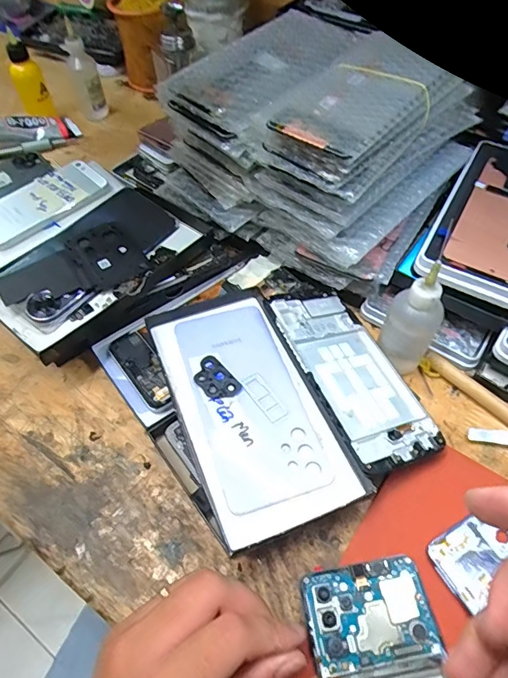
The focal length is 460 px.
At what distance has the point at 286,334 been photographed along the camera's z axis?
341 millimetres

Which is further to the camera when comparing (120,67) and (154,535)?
(120,67)

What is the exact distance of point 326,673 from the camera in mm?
246

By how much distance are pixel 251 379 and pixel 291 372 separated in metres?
0.031

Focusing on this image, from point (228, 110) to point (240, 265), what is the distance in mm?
128

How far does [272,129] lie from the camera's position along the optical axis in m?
0.320

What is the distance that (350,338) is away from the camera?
35.7 cm

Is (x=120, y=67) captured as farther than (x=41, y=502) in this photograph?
Yes

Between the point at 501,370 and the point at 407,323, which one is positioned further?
the point at 501,370

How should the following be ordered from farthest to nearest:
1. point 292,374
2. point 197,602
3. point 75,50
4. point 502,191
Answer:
1. point 75,50
2. point 502,191
3. point 292,374
4. point 197,602

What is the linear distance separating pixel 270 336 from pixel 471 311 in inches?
6.05

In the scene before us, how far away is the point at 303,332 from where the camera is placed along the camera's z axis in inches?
13.64

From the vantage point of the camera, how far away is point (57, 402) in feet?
1.162

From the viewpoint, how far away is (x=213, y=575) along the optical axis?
240 mm

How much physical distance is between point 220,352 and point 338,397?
0.308 ft

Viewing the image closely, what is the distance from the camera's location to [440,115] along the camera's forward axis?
0.370 m

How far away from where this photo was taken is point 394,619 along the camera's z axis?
0.259 metres

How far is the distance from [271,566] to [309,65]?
1.206 feet

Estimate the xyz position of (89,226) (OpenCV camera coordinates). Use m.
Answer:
(-0.145, -0.099, 0.402)

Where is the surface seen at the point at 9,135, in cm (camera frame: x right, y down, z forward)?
(-26.5, -22.0, 49.2)

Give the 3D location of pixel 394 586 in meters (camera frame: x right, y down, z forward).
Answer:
(0.081, 0.143, 0.269)

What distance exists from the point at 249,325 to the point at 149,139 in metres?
0.251

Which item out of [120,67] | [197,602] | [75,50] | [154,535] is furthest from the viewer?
[120,67]
